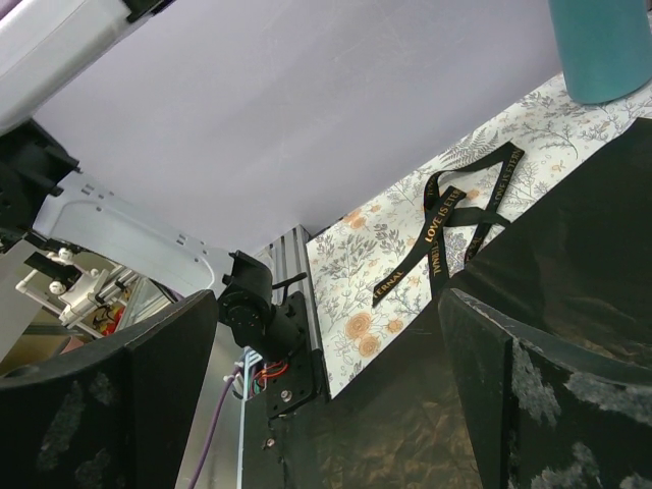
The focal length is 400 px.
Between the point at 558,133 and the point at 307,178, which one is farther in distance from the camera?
the point at 307,178

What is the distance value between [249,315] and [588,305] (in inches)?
13.54

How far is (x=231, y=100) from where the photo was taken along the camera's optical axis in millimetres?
664

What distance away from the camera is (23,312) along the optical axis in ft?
7.362

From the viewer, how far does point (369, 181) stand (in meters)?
0.769

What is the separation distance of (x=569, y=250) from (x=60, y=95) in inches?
29.61

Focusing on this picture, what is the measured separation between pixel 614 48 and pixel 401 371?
45.6cm

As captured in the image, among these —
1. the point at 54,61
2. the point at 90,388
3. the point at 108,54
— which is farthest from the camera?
the point at 108,54

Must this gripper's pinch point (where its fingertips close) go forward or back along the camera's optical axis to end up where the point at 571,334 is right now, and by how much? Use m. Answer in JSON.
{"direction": "forward", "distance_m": 0.191}

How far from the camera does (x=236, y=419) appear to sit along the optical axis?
0.519 metres

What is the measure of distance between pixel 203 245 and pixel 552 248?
0.378 m

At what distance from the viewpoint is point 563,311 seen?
0.357 meters

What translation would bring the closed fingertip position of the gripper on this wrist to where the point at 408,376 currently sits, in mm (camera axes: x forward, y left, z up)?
(254, -81, -110)

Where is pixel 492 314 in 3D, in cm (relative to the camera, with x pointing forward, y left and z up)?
(11.2, -4.6, -1.9)

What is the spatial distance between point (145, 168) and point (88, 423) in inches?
28.42

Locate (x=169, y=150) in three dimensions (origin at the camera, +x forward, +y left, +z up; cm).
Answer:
(69.7, 28.2, 17.3)

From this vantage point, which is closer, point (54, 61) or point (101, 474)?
point (101, 474)

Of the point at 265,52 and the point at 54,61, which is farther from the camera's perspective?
the point at 265,52

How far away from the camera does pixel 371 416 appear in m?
0.399

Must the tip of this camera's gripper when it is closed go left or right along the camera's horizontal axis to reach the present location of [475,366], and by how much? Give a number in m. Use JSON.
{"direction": "right", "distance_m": 0.044}

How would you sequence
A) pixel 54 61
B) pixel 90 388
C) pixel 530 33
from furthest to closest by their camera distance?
pixel 530 33 > pixel 54 61 > pixel 90 388

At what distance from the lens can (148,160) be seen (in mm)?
703

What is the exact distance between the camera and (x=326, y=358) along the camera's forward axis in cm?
50.2

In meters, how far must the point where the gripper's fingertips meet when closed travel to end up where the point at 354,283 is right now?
0.425

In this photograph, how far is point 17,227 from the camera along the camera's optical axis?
364 millimetres

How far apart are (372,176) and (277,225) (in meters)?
0.211

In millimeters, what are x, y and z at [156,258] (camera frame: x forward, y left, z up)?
(419, 183, -10)
